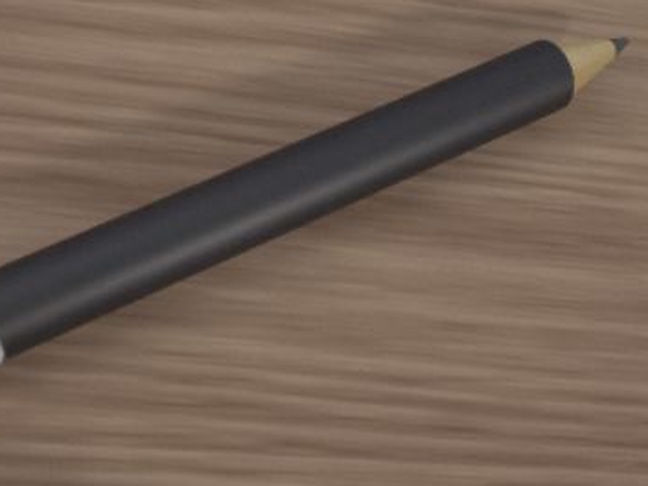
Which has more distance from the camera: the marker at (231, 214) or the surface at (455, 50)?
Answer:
The surface at (455, 50).
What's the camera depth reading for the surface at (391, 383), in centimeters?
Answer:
Approximately 14.3 cm.
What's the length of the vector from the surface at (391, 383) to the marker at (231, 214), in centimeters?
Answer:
Approximately 3.6 cm.
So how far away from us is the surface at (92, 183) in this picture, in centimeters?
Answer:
Approximately 13.9 cm.
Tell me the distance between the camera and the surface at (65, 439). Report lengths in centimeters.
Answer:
Approximately 12.7 cm.
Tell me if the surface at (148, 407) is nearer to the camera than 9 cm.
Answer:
No.
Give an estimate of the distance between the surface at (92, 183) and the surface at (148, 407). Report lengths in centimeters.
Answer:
Approximately 3.4 cm.
